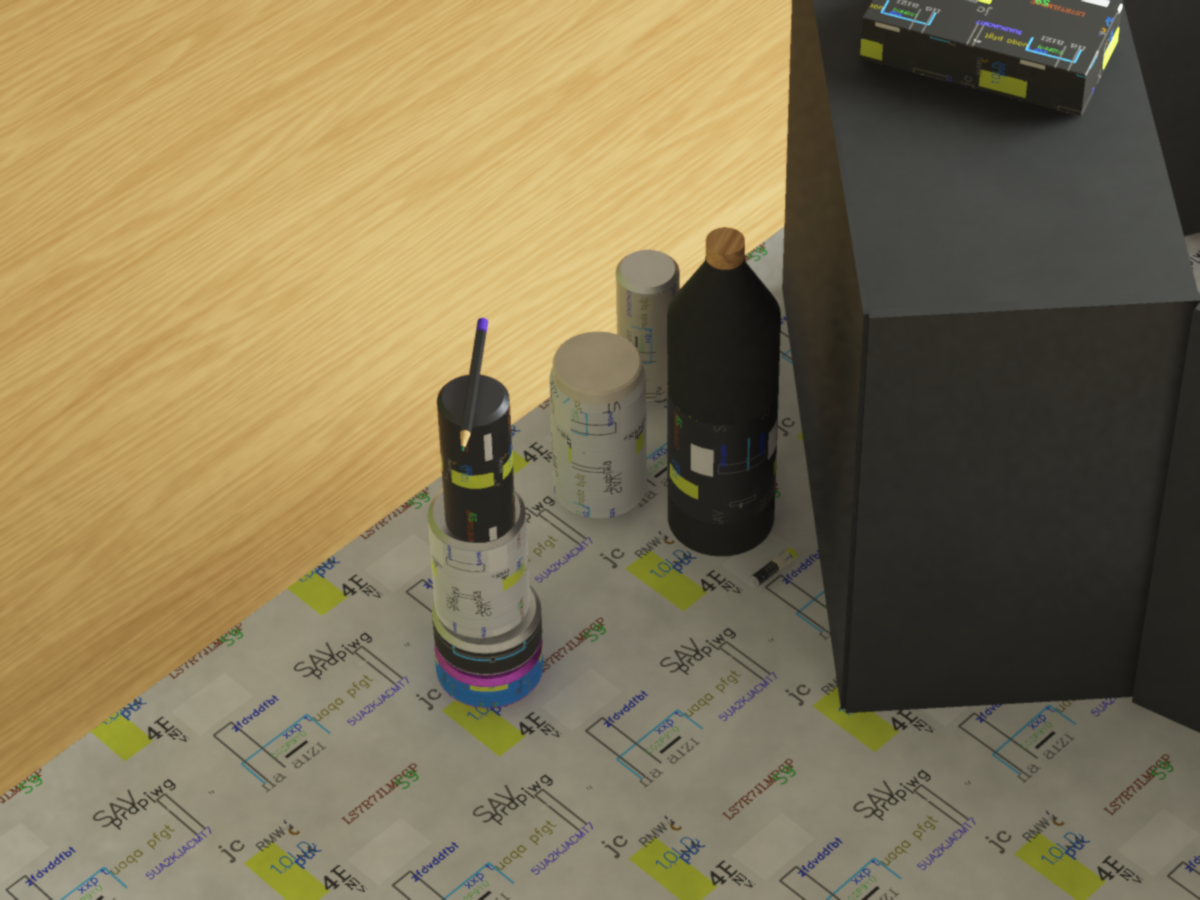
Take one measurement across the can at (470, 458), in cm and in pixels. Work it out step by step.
True span ≈ 5.2 cm
Opposite edges: (441, 460), (512, 456)
Apparent span = sqrt((512 - 441)^2 + (460 - 456)^2) = 71 px
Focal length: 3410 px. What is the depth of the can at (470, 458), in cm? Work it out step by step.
Distance from the camera = focal length * true span / apparent span = 3410 * 5.2 / 71 = 249.7 cm
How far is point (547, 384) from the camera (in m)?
4.09
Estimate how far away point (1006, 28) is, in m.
2.49
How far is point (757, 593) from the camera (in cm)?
274.6
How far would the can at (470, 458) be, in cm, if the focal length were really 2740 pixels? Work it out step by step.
Distance from the camera = focal length * true span / apparent span = 2740 * 5.2 / 71 = 200.7 cm
